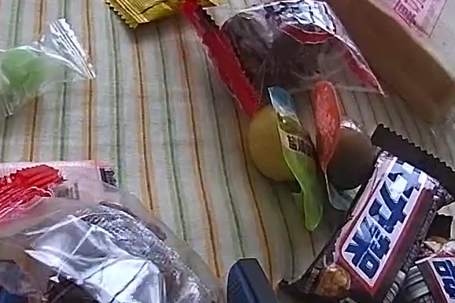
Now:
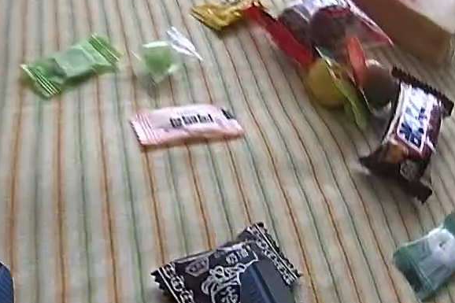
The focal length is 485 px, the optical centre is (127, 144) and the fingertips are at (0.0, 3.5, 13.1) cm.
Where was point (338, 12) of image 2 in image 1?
[316, 36]
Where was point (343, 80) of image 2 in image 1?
[298, 150]
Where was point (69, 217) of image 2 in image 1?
out of view
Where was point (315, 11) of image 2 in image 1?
[281, 30]
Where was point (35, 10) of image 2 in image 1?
out of view
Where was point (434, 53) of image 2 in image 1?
[432, 107]
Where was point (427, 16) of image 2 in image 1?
[435, 56]
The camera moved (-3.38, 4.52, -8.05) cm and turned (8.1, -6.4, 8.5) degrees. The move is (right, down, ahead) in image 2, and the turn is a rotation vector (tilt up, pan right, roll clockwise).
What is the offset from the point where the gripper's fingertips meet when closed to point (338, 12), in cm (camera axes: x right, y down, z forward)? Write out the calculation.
Same point in image 1: (316, 36)
Lens distortion: too large to triangulate
Depth by eye: about 23.8 cm
Right of the camera: about 11.5 cm
Down from the camera: about -7.2 cm
Offset = (right, down, depth) - fingertips = (11.5, -7.2, 23.8) - (0.0, 3.5, 13.1) = (11.5, -10.7, 10.7) cm
Between the fingers? no
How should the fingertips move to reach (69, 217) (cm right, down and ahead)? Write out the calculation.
Same point in image 1: out of view, so can't triangulate
Depth by eye: about 18.2 cm
Right of the camera = (x - centre x) * depth / focal length = (69 - 127) * 18.2 / 485 = -2.2 cm
Down from the camera = (y - centre y) * depth / focal length = (217 - 144) * 18.2 / 485 = 2.7 cm
Offset = (right, down, depth) - fingertips = (-2.2, 2.7, 18.2) - (0.0, 3.5, 13.1) = (-2.2, -0.8, 5.1) cm
Between the fingers? no
